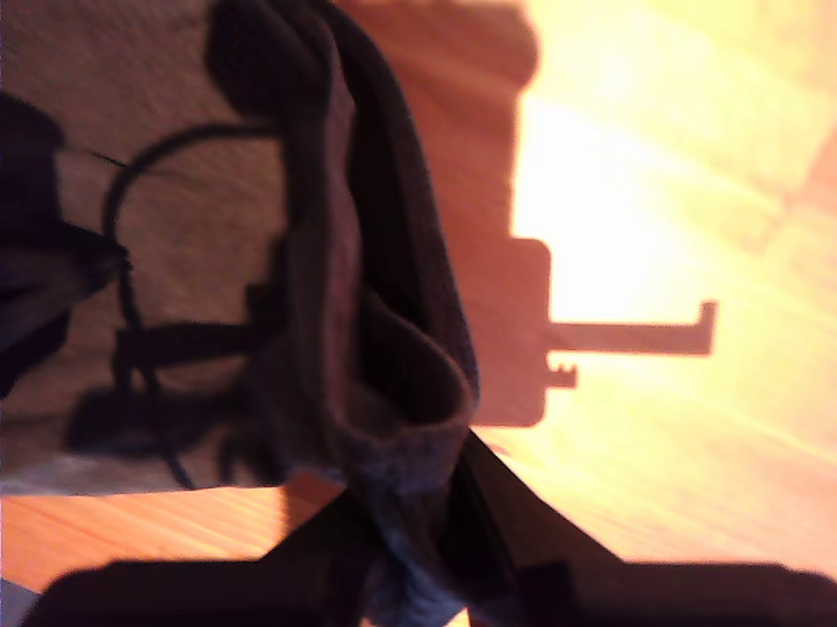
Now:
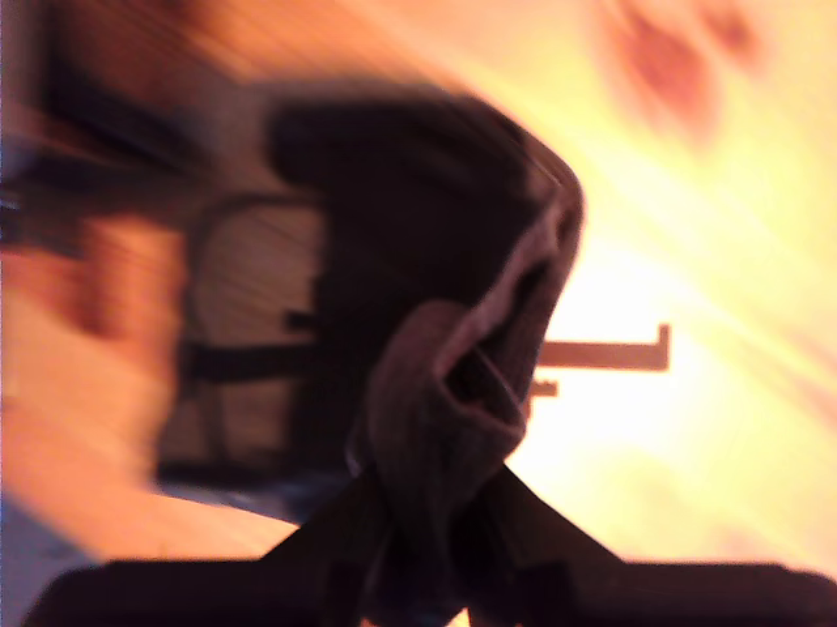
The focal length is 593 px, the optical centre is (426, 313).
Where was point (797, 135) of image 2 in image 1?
out of view
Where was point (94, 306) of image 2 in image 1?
out of view
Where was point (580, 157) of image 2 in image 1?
out of view
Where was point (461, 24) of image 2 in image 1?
out of view
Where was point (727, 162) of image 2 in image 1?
out of view
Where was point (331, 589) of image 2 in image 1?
on the gripper
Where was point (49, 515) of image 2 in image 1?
out of view
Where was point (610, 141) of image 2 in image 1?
out of view
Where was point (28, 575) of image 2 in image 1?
out of view
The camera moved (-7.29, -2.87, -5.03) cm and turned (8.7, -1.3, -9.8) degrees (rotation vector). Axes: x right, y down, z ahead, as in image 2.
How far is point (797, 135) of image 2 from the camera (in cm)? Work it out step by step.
Match in image 1: out of view, so can't triangulate
Depth by eye: about 22.6 cm
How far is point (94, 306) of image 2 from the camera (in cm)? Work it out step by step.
Match in image 1: out of view, so can't triangulate
Depth by eye: about 27.3 cm
